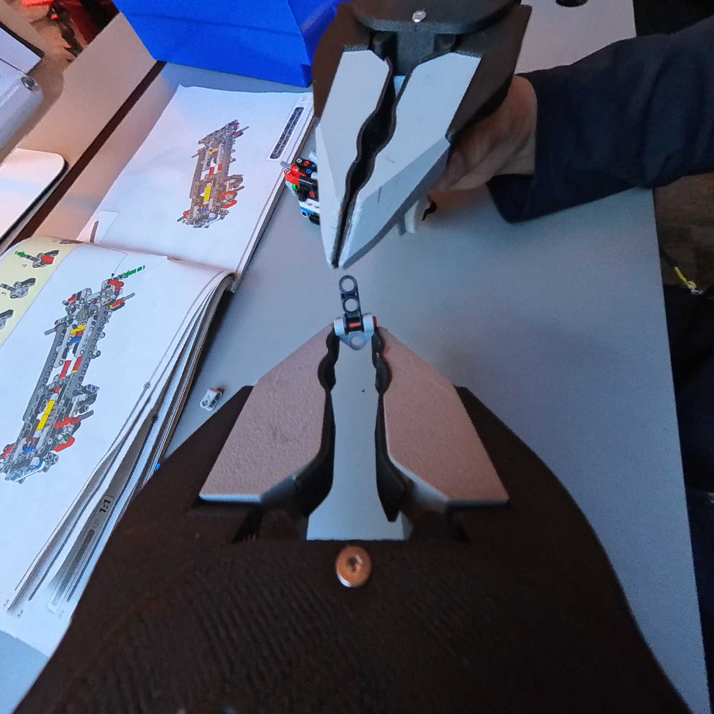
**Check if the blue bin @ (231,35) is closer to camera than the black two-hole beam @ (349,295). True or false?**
false

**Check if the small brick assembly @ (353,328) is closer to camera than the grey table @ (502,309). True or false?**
true

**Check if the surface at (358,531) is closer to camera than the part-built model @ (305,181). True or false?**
true

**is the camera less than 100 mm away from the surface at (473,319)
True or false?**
false

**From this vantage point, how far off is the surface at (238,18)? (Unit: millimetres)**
318 mm

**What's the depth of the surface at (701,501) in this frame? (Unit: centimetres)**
19.9 cm

